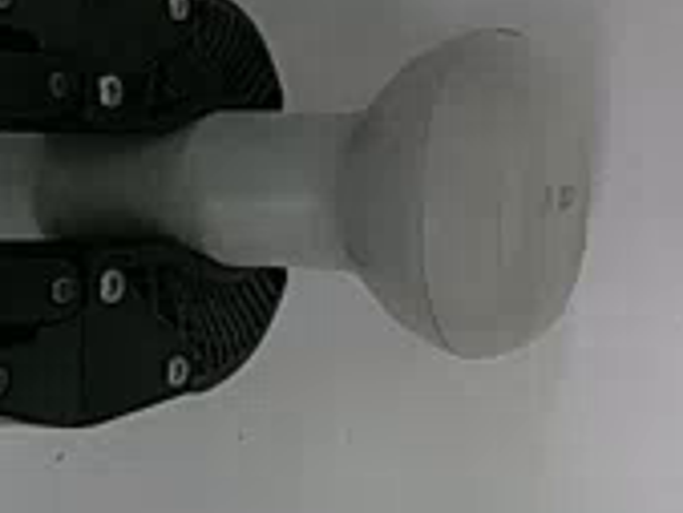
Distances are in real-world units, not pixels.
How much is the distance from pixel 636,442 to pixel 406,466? 0.072 meters
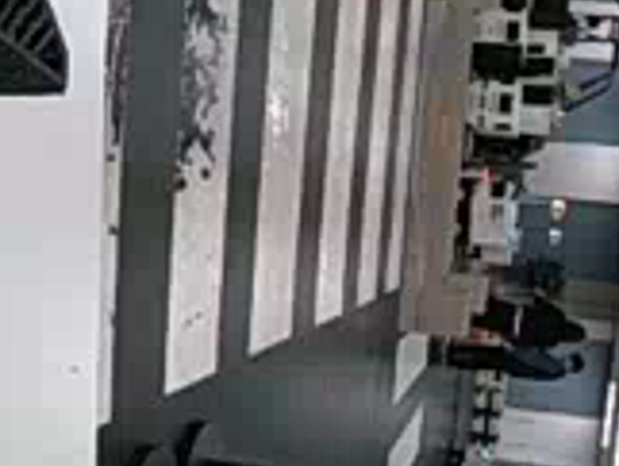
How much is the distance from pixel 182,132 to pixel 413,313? 4.335 meters
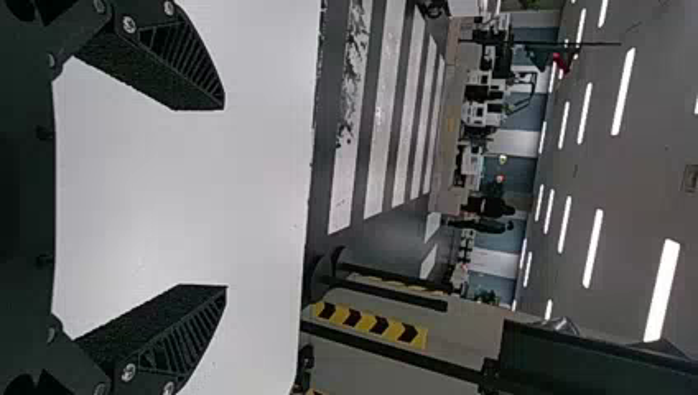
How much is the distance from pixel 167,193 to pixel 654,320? 4.377 meters
